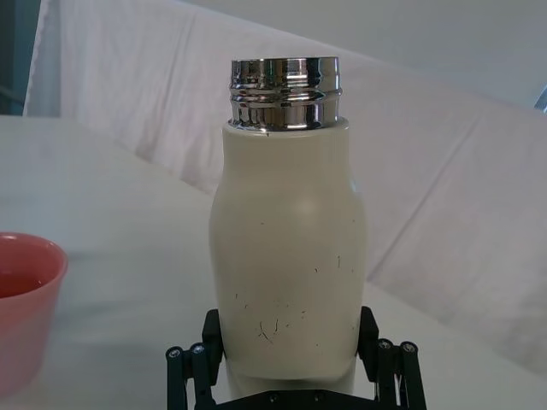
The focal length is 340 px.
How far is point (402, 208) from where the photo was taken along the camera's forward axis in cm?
52.3

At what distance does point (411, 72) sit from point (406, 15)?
4.50 inches

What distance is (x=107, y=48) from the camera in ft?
2.44

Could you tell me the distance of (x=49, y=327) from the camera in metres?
0.22

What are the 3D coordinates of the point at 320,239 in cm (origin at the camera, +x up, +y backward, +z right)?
(-1.0, -11.4, 1.5)

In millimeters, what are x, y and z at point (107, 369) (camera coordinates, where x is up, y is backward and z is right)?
(-118, -246, -126)

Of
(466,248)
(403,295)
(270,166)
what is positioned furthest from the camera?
(403,295)

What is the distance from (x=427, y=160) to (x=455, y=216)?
3.62 inches

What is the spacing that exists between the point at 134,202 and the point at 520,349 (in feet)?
1.99

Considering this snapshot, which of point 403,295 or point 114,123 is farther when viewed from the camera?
point 114,123

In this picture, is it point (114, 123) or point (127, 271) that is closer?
point (127, 271)

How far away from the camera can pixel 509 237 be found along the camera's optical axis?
0.47 meters

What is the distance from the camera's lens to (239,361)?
0.14 m

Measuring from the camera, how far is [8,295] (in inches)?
8.72

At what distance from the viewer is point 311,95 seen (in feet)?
0.35

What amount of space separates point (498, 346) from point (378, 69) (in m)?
0.45

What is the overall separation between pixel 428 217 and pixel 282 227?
1.495ft

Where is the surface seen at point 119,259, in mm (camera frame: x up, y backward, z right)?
(-54, -371, -175)

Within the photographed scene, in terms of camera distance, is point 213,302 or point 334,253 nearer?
point 334,253

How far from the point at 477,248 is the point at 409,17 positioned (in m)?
0.37

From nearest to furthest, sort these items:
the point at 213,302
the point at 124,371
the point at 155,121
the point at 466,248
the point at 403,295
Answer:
the point at 124,371, the point at 213,302, the point at 466,248, the point at 403,295, the point at 155,121

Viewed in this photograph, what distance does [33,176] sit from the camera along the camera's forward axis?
1.580ft

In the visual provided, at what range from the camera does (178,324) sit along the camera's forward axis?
31.2 cm
